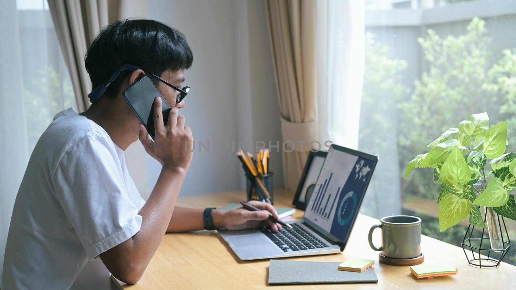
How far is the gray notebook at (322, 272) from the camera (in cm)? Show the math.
Opposite edges: (268, 272), (374, 272)
Real size ≈ 23.2 cm
Apparent size = 374 - 268 = 106 px
Focal length ≈ 450 px
Depth = focal length * real size / apparent size = 450 * 23.2 / 106 = 98.5 cm
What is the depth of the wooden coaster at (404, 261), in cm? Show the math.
Opposite edges: (378, 259), (424, 259)
Real size ≈ 10.5 cm
Apparent size = 424 - 378 = 46 px
Depth = focal length * real size / apparent size = 450 * 10.5 / 46 = 102.7 cm
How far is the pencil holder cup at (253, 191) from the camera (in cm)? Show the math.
Opposite edges: (271, 172), (271, 203)
Real size ≈ 11.9 cm
Apparent size = 203 - 172 = 31 px
Depth = focal length * real size / apparent size = 450 * 11.9 / 31 = 172.7 cm
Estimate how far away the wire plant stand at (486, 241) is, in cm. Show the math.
Opposite edges: (486, 207), (486, 268)
Real size ≈ 13.7 cm
Apparent size = 268 - 207 = 61 px
Depth = focal length * real size / apparent size = 450 * 13.7 / 61 = 101.1 cm
